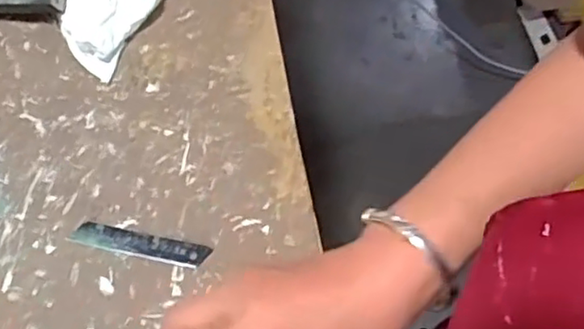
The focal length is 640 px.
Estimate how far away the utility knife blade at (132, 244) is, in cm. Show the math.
Edge pixels: (73, 230), (206, 258)
Physical span ~ 9.7 cm
Span in pixels = sqrt((206 - 73)**2 + (258 - 230)**2) = 136 px
Depth = focal length * physical span / span in pixels = 640 * 9.7 / 136 = 45.6 cm
